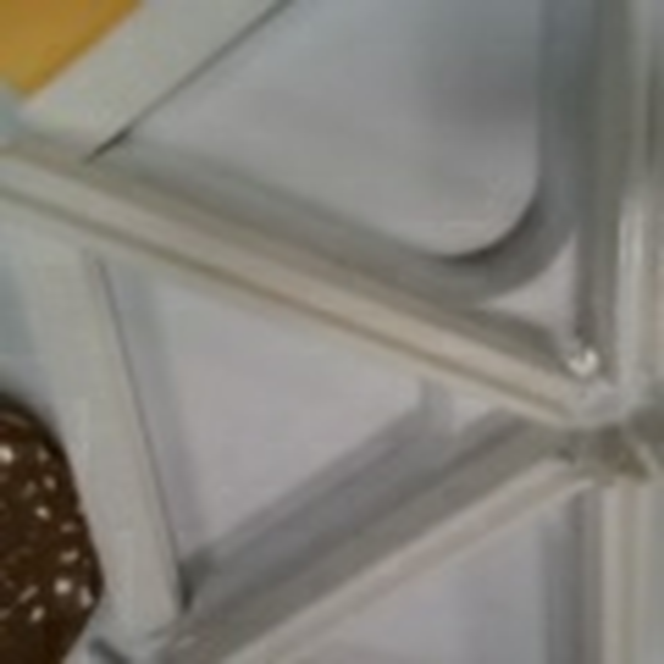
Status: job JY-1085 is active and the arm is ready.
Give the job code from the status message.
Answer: JY-1085
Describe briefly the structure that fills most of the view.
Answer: A pale structure with angled dividers
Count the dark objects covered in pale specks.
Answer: There is one dark object with pale specks.
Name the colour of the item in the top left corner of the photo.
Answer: It is orange-yellow.
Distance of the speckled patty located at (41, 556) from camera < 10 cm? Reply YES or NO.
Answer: NO
